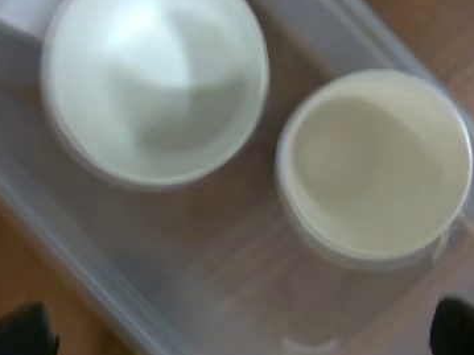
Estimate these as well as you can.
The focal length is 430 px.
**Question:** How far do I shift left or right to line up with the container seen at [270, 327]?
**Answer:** right: 1.7 cm

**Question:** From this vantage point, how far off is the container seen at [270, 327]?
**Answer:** ~31.2 cm

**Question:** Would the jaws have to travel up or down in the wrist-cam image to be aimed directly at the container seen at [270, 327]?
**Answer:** down

